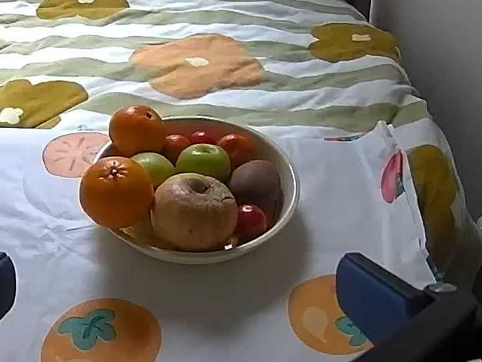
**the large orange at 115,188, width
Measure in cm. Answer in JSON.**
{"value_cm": 6.2}

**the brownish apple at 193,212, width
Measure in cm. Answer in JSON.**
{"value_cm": 7.1}

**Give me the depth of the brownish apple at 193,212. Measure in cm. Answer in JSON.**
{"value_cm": 39.7}

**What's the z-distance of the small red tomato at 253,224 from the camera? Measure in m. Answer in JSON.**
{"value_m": 0.430}

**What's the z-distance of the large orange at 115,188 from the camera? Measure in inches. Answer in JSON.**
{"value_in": 16.0}

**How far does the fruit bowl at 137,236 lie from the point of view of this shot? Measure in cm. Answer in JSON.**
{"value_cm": 44.4}

